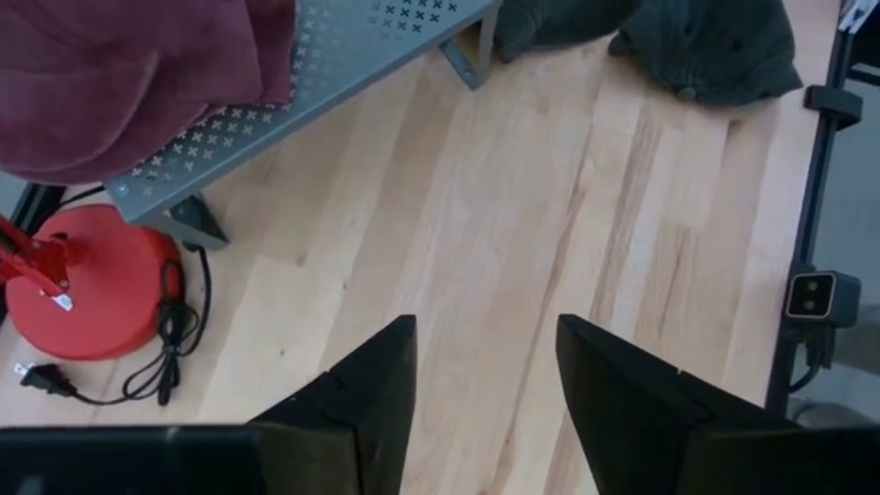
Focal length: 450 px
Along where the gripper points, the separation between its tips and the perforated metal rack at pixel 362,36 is 27.1 cm.
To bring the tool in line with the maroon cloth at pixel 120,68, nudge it left.
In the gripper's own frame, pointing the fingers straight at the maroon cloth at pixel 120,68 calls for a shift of 19.6 cm left and 6.8 cm up.
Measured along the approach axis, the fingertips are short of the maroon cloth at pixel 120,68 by 17.6 cm.
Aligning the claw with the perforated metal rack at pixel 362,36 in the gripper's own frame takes 7.2 cm left and 9.4 cm up.
